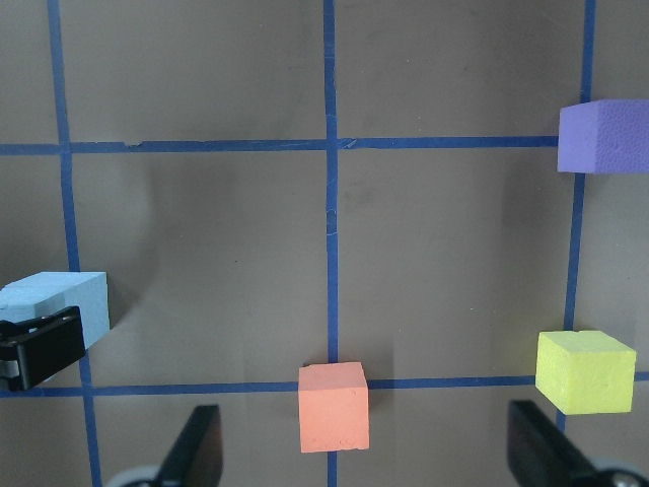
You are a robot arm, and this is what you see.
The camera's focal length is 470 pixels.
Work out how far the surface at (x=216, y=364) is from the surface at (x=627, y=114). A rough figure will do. 42cm
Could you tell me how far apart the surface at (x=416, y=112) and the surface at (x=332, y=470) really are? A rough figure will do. 37cm
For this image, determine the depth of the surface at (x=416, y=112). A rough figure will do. 43cm
